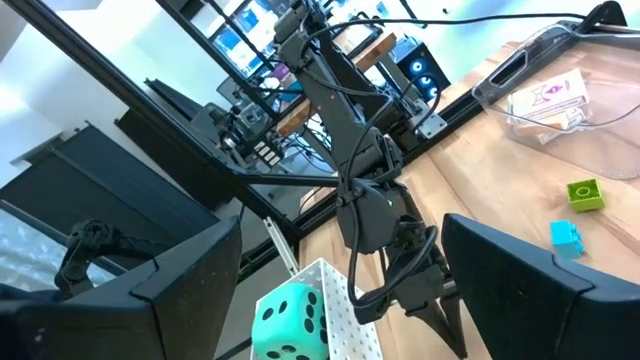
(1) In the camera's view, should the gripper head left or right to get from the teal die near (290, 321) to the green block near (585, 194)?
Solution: right
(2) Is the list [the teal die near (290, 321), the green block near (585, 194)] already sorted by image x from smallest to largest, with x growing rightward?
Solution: yes
